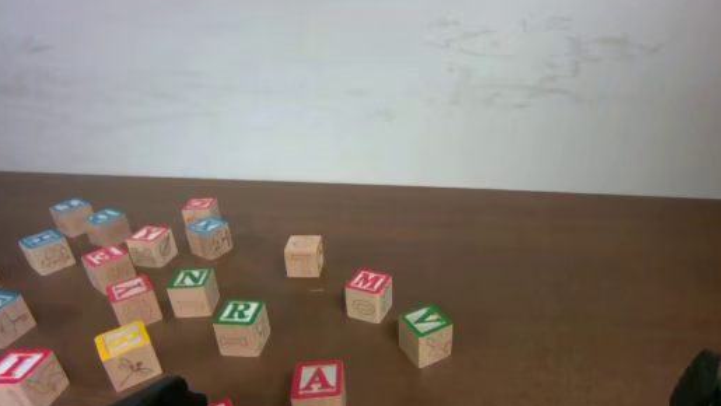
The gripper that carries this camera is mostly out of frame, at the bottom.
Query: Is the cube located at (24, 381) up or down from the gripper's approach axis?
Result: Down.
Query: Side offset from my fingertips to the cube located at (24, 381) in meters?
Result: Left: 0.245 m.
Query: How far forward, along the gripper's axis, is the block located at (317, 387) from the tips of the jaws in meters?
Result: Approximately 0.143 m.
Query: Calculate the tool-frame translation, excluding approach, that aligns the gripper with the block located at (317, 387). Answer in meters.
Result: Left: 0.061 m, down: 0.128 m.
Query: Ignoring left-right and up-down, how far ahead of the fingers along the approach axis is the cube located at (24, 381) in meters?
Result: Approximately 0.145 m.
